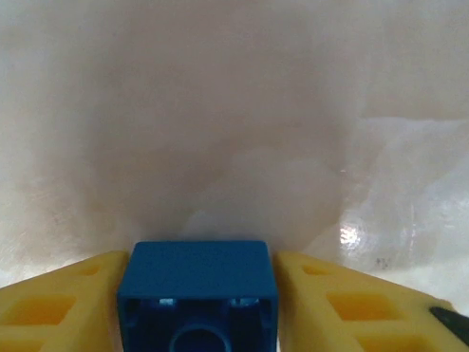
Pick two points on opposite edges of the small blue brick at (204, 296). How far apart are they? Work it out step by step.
Real size ≈ 3.1 cm
Endpoints: (118, 296), (277, 296)
Size in pixels = 277 - 118 = 159 px
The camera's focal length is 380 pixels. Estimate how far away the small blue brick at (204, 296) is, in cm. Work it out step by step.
Depth = focal length · real size / size in pixels = 380 · 3.1 / 159 = 7.4 cm
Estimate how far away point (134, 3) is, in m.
0.080
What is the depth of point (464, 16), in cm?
7.8
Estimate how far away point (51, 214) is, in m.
0.094
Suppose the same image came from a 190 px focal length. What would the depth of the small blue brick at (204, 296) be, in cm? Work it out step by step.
Depth = focal length · real size / size in pixels = 190 · 3.1 / 159 = 3.7 cm
